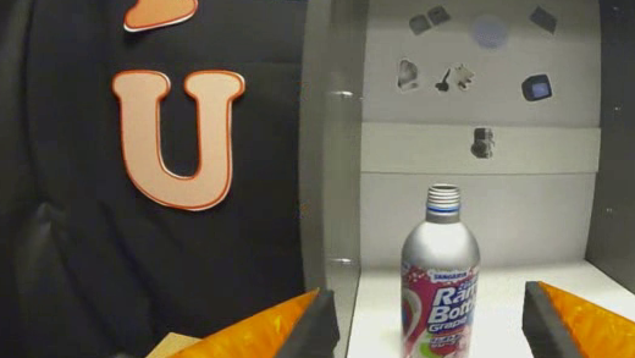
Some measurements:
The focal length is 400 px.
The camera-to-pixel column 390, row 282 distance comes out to 0.510 m.
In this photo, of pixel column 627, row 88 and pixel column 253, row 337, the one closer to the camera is pixel column 253, row 337.
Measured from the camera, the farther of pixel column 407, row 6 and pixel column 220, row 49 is pixel column 220, row 49.
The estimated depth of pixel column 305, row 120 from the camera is 0.246 m.
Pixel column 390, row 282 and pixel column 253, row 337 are 0.413 m apart.
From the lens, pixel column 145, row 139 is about 0.809 m away.
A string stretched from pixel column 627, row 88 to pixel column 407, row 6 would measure 0.337 m.
